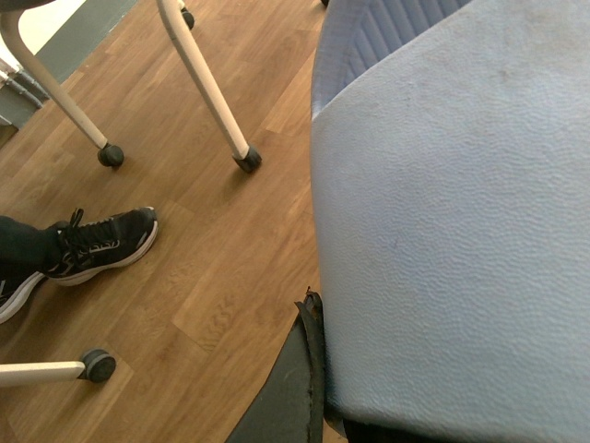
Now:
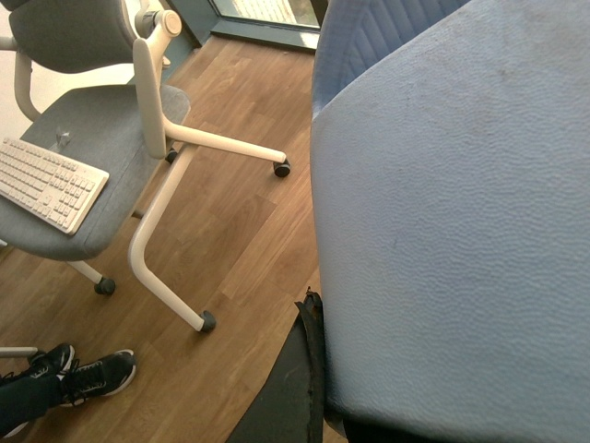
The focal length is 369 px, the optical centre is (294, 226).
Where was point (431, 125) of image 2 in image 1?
on the gripper
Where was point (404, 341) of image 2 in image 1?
on the gripper
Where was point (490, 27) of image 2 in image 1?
on the gripper
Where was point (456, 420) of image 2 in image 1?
on the gripper
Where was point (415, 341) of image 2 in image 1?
on the gripper
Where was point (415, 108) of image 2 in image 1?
on the gripper
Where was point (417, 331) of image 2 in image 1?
on the gripper
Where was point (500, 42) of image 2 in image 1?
on the gripper
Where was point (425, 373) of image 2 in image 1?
on the gripper
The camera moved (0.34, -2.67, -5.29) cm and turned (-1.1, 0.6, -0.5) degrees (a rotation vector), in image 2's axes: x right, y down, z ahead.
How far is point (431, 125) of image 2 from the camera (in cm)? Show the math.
In image 1: it moves with the camera, so can't triangulate
Depth: about 6.4 cm
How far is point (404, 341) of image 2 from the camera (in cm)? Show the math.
In image 1: it moves with the camera, so can't triangulate
Depth: about 6.4 cm
